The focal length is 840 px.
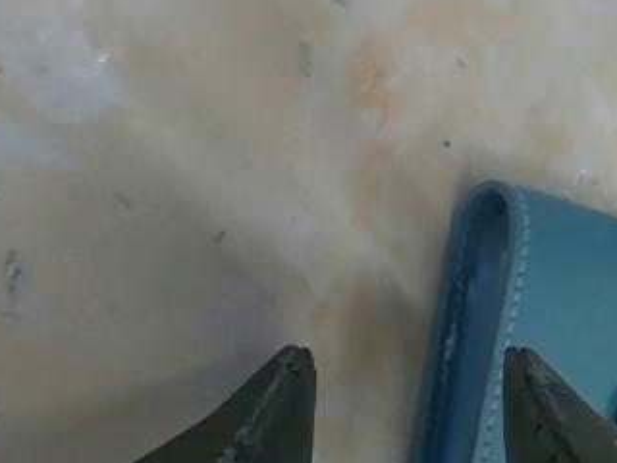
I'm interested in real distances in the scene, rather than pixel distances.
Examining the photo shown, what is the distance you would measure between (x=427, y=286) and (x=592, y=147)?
0.06 m

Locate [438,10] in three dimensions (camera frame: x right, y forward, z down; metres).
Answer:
(0.026, 0.165, -0.044)

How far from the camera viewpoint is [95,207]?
13.3 centimetres

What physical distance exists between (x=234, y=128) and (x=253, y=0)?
2.2cm

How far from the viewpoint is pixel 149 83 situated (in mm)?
136

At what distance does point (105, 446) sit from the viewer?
0.14 meters

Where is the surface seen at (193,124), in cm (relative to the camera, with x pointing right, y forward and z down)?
(-1.8, 14.0, -1.7)

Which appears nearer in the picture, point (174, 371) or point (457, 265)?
point (174, 371)

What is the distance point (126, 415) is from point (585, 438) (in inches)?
2.97

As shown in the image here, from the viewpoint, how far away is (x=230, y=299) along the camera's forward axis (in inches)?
5.76

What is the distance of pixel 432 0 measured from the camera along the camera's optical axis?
0.16 meters

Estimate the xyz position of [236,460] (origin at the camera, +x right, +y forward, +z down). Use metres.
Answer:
(-0.008, 0.094, 0.026)

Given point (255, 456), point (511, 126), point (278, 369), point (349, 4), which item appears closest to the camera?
point (255, 456)

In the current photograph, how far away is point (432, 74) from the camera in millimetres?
166

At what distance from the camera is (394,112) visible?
0.16m

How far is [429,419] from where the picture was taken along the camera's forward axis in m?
0.17

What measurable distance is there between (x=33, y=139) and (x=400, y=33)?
0.233 feet

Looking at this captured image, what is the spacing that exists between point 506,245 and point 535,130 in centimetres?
3.6

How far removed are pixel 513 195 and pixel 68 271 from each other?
0.269 ft

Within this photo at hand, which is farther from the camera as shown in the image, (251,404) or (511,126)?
(511,126)

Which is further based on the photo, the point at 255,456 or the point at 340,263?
the point at 340,263

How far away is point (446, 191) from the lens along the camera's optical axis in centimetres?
17.0

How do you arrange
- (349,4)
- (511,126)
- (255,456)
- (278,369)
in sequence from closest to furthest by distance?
(255,456) → (278,369) → (349,4) → (511,126)
